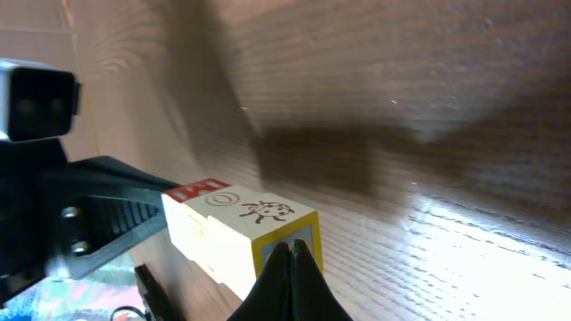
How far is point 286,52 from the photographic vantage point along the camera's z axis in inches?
5.73

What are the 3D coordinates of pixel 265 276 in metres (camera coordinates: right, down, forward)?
(-0.004, 0.028, 0.069)

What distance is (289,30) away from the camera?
141 millimetres

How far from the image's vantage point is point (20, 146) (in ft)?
0.544

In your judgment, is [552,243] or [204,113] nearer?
[552,243]

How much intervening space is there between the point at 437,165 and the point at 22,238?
0.688 feet

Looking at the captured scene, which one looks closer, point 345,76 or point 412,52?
point 412,52

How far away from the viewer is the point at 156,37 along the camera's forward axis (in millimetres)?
285

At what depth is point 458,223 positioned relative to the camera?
9.7cm

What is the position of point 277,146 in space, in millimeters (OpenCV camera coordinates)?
(-3, -7, 167)

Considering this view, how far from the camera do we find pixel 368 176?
4.81 inches

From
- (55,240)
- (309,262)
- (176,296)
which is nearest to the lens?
(309,262)

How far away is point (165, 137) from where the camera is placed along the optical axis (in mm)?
326

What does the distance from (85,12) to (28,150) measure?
1.794ft

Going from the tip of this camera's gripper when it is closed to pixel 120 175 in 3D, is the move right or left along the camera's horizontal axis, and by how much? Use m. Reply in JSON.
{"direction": "left", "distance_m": 0.099}

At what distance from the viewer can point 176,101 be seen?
278 millimetres

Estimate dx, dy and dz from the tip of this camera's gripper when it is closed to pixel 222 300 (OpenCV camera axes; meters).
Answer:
(-0.061, 0.108, 0.195)

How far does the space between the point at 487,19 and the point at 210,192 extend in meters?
0.123

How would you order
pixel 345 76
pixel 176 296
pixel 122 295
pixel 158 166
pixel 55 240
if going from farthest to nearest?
1. pixel 122 295
2. pixel 176 296
3. pixel 158 166
4. pixel 55 240
5. pixel 345 76

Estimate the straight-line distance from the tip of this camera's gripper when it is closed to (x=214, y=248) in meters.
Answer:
0.031

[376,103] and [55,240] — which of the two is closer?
[376,103]

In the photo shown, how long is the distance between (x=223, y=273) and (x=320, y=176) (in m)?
0.064

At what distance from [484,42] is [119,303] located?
118.0 cm

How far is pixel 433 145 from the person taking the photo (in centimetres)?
9.9

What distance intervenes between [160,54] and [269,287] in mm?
287

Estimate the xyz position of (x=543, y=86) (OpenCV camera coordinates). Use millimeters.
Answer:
(67, -19, 74)

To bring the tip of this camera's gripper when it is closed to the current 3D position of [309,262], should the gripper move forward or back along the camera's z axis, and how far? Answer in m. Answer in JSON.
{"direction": "back", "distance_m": 0.019}
